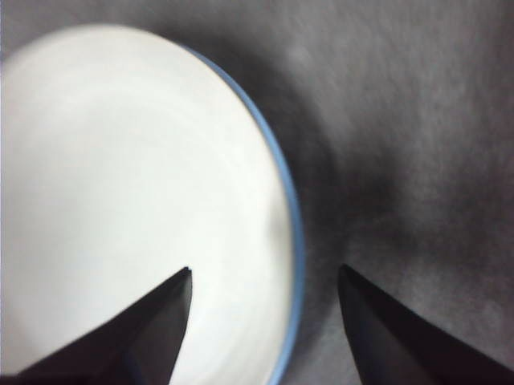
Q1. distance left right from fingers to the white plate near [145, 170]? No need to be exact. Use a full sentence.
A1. The sideways correction needed to align the end effector with the white plate near [145, 170] is 6 centimeters to the left.

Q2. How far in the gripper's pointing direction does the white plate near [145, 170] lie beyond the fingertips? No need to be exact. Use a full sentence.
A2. Only counting the approach direction, the white plate near [145, 170] is forward of the fingertip plane by 7 centimeters.

